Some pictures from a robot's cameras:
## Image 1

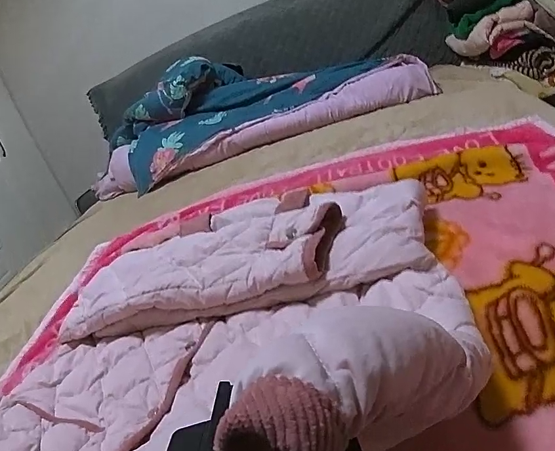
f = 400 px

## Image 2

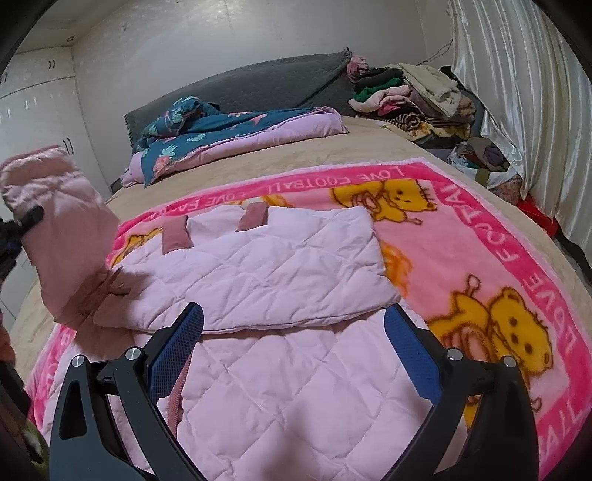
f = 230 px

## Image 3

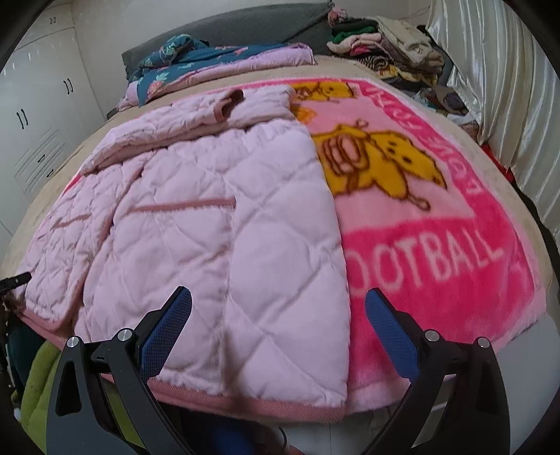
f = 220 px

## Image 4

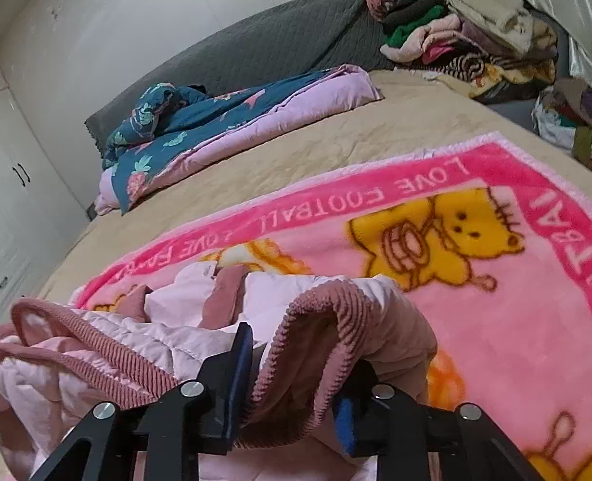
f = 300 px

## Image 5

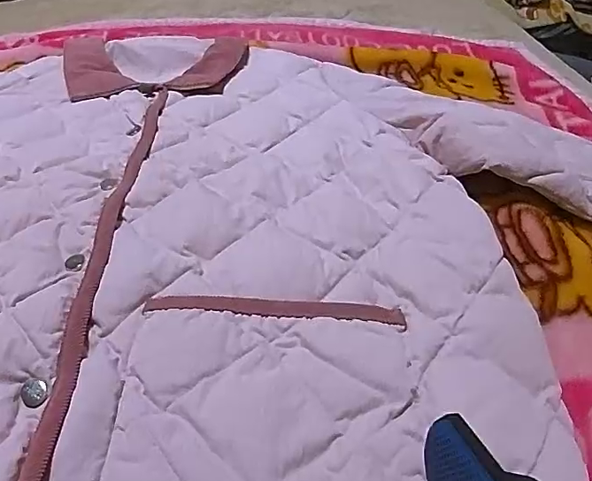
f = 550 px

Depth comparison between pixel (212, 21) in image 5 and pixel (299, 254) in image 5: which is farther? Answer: Pixel (212, 21) in image 5.
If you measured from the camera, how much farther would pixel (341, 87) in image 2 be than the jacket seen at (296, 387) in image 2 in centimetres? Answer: Approx. 136.6 centimetres.
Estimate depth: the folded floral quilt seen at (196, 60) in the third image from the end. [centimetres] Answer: Approx. 106.9 centimetres.
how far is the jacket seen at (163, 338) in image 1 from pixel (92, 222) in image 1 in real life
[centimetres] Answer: Approx. 127.9 centimetres.
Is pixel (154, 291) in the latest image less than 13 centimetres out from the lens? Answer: No.
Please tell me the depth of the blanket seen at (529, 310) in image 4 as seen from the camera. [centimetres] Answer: Approx. 21.0 centimetres.
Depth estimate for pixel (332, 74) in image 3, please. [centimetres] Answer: Approx. 75.0 centimetres.
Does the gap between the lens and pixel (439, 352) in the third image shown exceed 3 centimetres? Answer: Yes.
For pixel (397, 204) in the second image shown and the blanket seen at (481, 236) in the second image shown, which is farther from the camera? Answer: Pixel (397, 204) in the second image shown.
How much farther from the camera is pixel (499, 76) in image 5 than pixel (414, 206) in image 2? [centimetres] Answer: 25.0 centimetres.
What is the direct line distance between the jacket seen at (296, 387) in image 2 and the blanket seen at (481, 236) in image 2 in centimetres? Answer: Approx. 38.0 centimetres.
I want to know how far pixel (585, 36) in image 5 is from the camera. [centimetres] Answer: Approx. 156.3 centimetres.
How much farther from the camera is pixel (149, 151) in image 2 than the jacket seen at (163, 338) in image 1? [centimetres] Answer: 71.3 centimetres.
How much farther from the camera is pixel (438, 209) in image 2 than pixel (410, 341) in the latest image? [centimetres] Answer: 14.1 centimetres.
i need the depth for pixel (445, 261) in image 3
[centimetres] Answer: Approx. 16.0 centimetres.
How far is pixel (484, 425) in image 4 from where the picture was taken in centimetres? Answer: Approx. 5.6 centimetres.
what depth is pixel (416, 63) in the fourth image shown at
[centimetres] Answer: Approx. 119.1 centimetres.
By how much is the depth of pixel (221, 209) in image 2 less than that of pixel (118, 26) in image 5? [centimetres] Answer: 33.8 centimetres.
